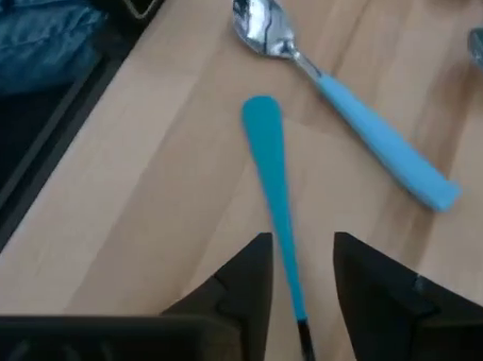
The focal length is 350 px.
Looking at this frame, how far are the fingertips from the teal-handled utensil at [276, 201]?
=> 6 cm
